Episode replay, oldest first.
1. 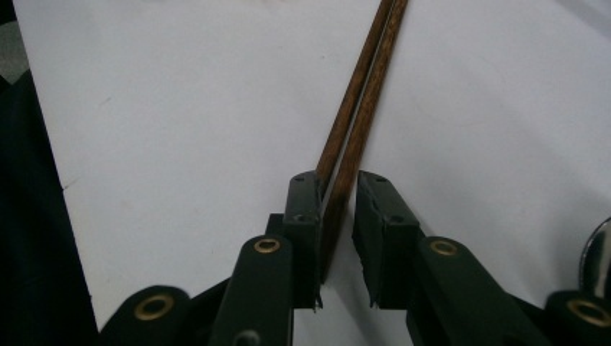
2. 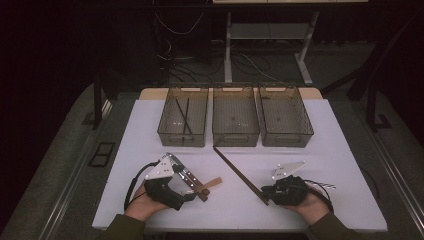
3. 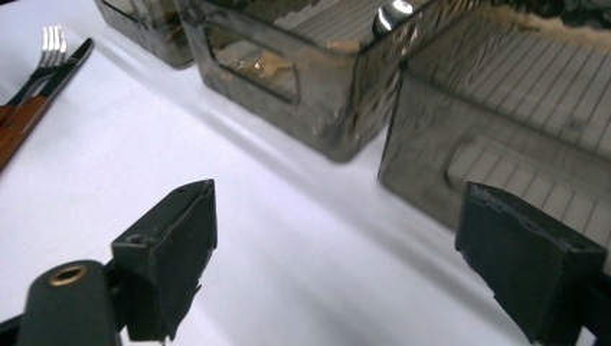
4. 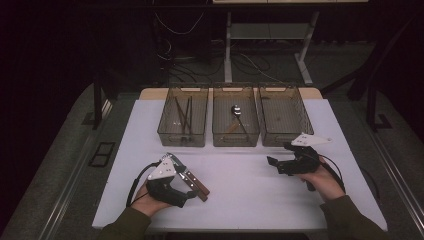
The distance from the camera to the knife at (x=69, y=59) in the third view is 29.2 centimetres.
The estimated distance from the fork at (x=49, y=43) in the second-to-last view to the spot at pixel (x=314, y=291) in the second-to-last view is 34.5 centimetres.
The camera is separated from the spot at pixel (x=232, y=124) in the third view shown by 22.6 centimetres.
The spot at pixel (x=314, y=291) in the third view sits 14.8 centimetres from the camera.
